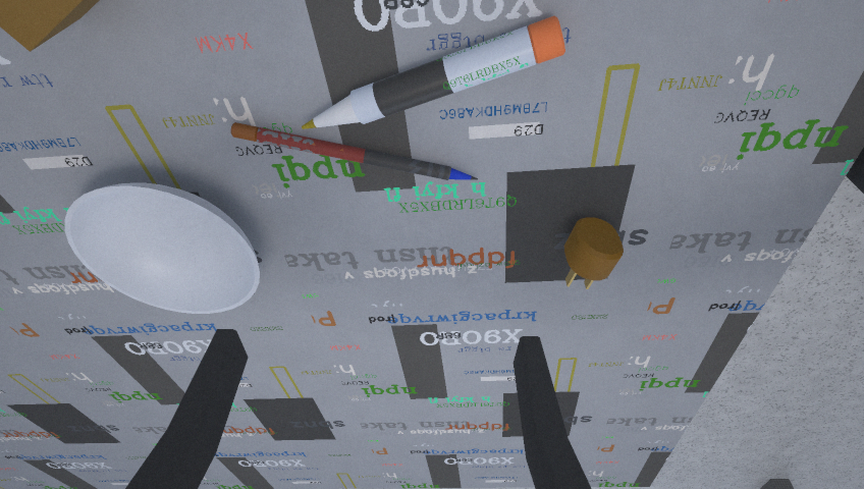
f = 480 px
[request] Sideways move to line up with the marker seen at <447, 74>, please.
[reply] 0.018 meters to the right
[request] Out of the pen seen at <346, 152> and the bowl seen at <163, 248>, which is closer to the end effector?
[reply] the pen
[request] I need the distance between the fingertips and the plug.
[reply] roughly 0.191 meters
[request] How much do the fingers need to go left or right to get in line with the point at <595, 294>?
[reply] 0.130 meters to the right
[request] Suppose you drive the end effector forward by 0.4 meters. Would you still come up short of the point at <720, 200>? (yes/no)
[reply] no
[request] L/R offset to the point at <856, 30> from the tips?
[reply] 0.201 meters to the right
